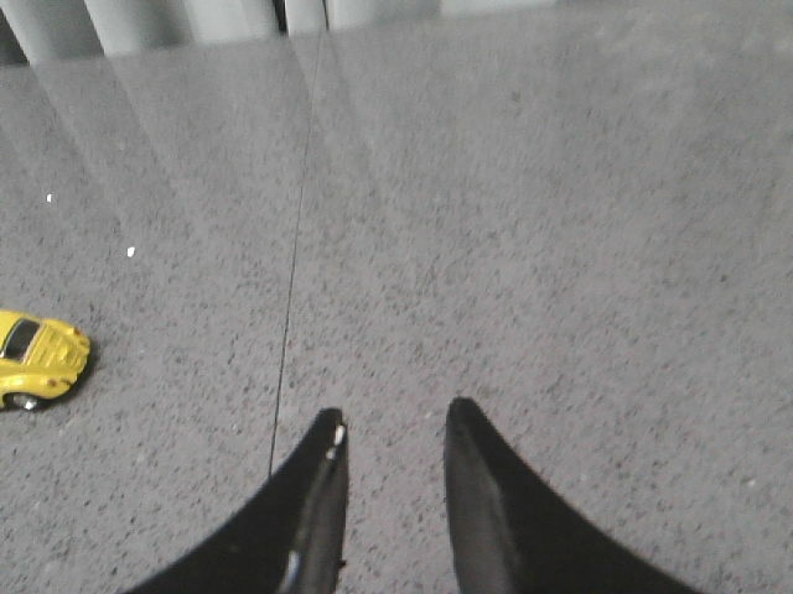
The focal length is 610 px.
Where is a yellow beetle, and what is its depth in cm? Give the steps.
Pixel: (42, 352)
Edge pixels: (45, 319), (45, 400)
Span in pixels = 400 − 319 = 81 px
Actual span ≈ 4.3 cm
Depth = focal length × actual span / span in pixels = 610 × 4.3 / 81 = 32.4 cm
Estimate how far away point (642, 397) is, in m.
0.281
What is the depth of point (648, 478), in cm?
25.4
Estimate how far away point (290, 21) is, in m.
0.627
